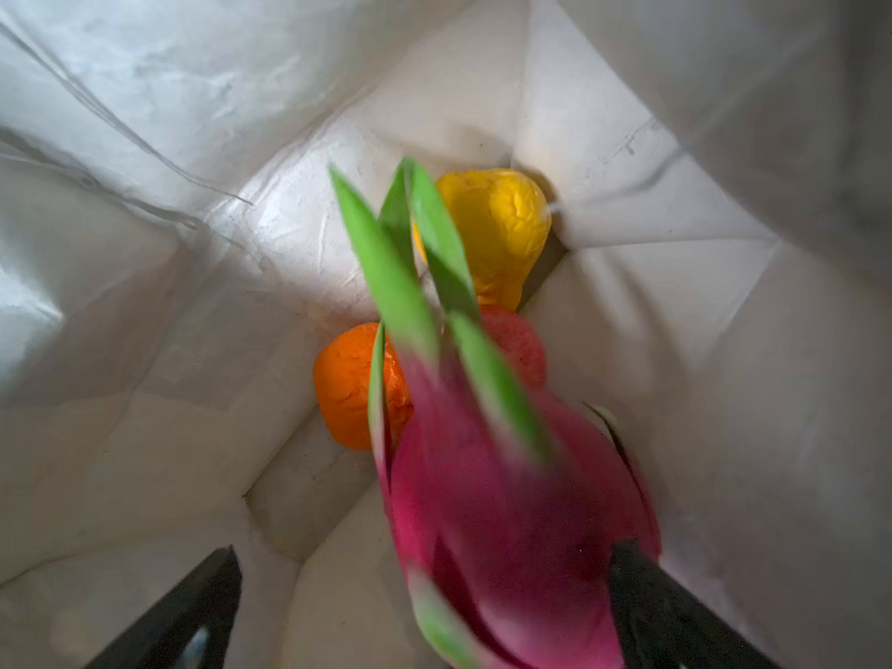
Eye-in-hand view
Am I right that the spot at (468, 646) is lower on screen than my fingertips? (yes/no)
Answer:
Yes
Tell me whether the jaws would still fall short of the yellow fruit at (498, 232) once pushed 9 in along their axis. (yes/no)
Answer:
No
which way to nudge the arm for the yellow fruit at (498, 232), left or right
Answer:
right
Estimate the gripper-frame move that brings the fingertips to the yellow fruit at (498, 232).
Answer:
Right 1.6 in, then up 2.2 in, then forward 4.4 in
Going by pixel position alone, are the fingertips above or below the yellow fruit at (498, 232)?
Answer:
Below
